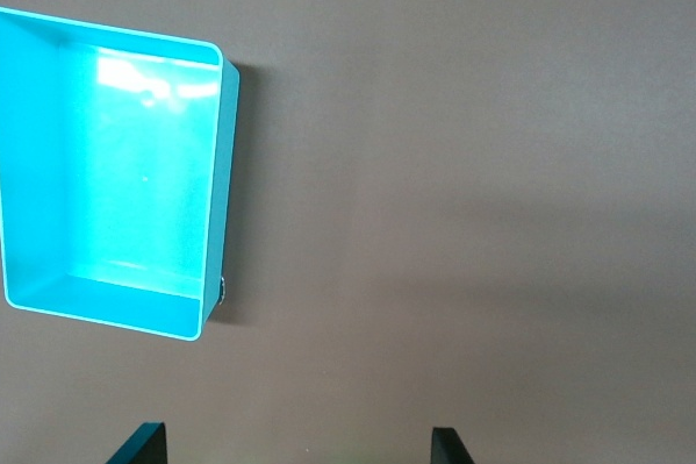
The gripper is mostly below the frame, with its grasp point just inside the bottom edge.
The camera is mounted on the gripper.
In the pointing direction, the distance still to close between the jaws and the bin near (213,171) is 13.3 inches.
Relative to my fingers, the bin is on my left.
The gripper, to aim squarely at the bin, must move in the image up.
